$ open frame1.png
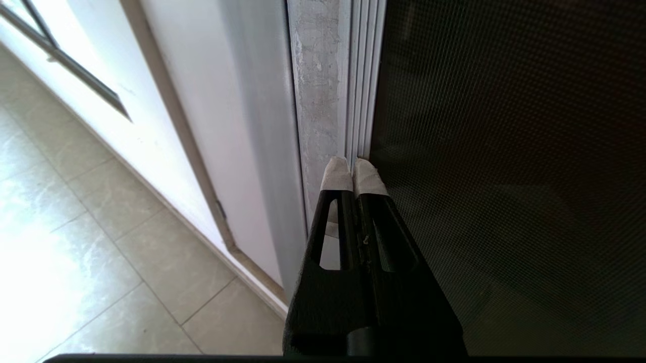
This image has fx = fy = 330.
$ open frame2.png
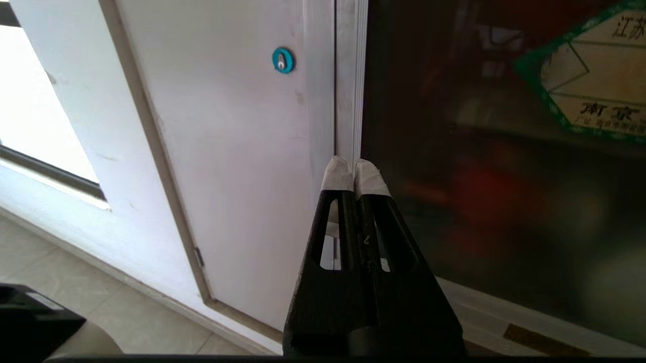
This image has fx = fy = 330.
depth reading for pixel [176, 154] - 3 feet
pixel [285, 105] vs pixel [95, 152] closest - pixel [285, 105]
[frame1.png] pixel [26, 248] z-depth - 5 feet
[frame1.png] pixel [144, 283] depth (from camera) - 5 feet
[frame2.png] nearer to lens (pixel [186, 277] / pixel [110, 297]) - pixel [186, 277]
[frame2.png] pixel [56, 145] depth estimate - 5 feet
